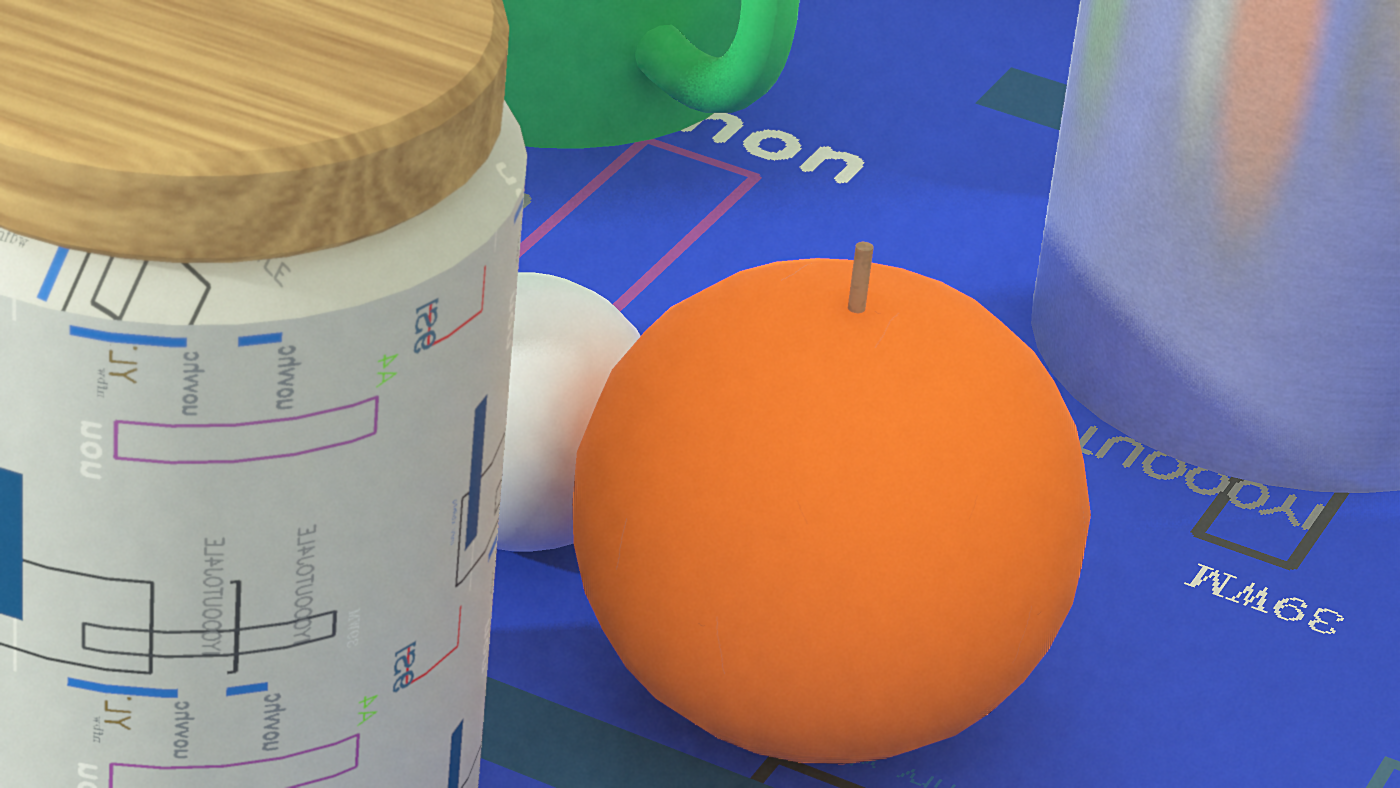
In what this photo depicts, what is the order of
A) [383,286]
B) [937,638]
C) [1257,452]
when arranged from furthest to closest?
[1257,452], [937,638], [383,286]

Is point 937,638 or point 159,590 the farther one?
point 937,638

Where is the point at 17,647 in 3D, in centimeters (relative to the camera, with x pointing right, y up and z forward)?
(-8.4, -3.1, 50.0)

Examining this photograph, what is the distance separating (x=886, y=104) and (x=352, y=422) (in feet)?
0.95

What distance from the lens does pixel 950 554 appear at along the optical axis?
0.55 m

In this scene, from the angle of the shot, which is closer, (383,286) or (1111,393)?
(383,286)

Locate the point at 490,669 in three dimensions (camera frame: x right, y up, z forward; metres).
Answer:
(-0.031, -0.041, 0.605)

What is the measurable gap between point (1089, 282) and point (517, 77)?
119 millimetres

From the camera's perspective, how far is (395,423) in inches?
19.37

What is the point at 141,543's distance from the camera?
0.49 m

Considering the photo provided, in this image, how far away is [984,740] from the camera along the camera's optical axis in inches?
23.68

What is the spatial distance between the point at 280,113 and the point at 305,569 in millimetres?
58

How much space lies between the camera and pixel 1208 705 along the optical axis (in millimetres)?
614

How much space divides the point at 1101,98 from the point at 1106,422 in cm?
5.6

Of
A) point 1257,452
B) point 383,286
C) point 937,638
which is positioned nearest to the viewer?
point 383,286

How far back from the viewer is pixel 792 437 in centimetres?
55.3

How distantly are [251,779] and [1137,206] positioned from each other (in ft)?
0.68

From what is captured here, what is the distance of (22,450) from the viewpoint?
484mm

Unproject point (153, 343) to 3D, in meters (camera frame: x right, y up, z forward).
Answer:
(-0.063, 0.006, 0.472)

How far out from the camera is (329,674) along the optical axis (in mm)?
507

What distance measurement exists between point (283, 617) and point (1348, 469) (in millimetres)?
228

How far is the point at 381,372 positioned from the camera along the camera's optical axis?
486 mm
